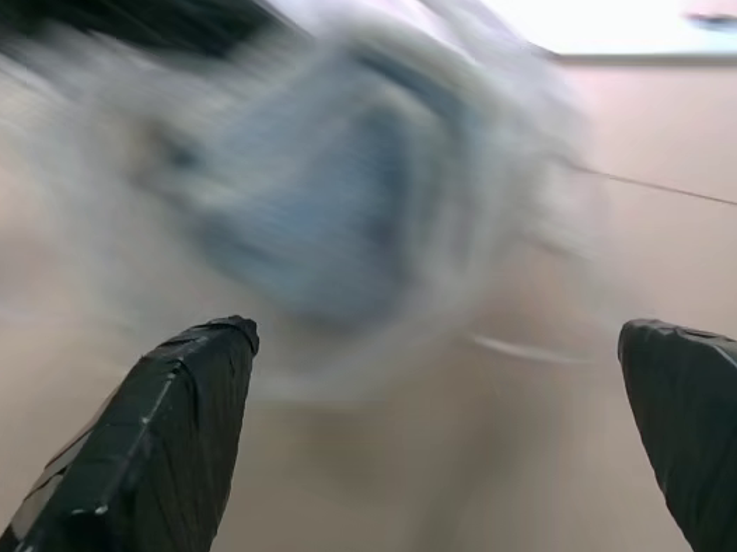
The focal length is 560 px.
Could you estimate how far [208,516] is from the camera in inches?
2.96

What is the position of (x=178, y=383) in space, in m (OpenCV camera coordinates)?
(-0.024, 0.014, 0.070)

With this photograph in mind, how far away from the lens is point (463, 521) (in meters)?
0.130

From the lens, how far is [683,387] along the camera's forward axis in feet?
0.261

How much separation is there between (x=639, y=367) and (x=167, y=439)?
0.076 metres

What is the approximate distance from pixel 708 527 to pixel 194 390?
0.071 meters

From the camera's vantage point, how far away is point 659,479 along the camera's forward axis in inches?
3.30

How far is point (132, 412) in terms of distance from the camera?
2.51 inches

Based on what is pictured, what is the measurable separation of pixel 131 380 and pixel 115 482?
0.017 m

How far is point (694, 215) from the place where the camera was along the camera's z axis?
0.234 meters

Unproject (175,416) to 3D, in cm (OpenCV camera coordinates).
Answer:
(-2.3, 1.7, 6.7)

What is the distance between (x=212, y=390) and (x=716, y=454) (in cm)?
6.9

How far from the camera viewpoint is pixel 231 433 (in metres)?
0.087

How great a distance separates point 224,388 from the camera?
8.5 centimetres

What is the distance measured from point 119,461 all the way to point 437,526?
9.4 centimetres

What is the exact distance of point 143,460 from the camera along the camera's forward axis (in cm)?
5.9

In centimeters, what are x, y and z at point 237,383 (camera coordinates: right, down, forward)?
(-2.2, 1.8, 9.2)
